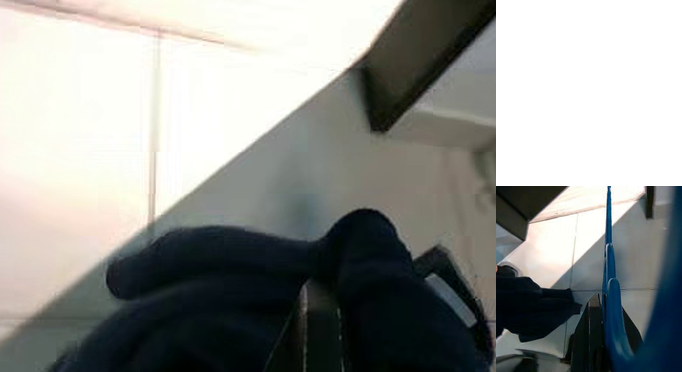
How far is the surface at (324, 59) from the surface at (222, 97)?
9.2 inches
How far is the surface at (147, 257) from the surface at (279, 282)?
2.3 inches
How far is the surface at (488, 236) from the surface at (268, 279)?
39.3 inches
